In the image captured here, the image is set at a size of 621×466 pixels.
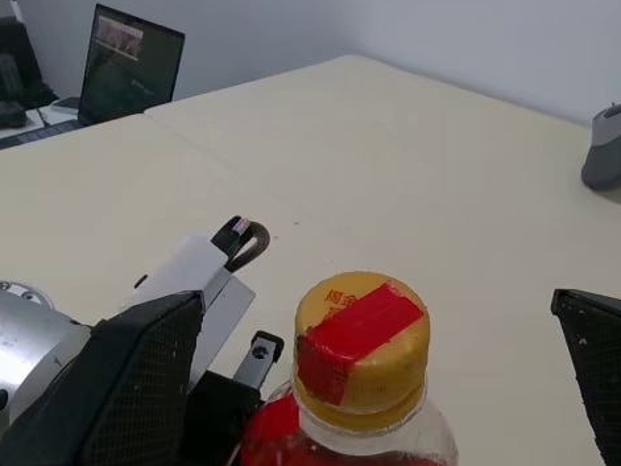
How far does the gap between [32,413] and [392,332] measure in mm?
68

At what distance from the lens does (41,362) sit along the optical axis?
7.31 inches

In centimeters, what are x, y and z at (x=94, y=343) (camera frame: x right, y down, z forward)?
(-3.0, 1.6, 7.3)

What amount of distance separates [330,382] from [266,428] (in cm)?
5.2

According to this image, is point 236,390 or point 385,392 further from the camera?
point 236,390

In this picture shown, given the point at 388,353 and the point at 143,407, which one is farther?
the point at 388,353

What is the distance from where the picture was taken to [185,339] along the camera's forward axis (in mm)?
92

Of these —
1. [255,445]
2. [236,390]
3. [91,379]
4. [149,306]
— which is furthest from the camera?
[236,390]

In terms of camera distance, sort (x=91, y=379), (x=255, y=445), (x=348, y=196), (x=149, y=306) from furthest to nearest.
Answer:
(x=348, y=196), (x=255, y=445), (x=149, y=306), (x=91, y=379)

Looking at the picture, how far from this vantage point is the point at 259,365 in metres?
0.24

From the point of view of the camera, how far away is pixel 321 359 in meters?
0.10

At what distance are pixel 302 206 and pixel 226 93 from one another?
1.108 ft

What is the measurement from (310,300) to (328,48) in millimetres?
884

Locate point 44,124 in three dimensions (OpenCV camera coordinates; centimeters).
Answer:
(-52.4, -21.2, 104.4)

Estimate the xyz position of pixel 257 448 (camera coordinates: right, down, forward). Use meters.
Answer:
(-0.015, 0.062, 0.147)

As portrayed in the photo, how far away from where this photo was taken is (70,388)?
65mm

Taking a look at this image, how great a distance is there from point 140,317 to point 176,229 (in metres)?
0.40

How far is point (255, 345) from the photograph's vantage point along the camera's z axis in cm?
25.0

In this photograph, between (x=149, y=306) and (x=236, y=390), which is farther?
(x=236, y=390)

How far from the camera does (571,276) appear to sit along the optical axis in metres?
0.40

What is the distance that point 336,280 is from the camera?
0.398ft

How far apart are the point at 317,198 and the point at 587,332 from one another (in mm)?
419

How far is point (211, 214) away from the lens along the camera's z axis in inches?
19.13
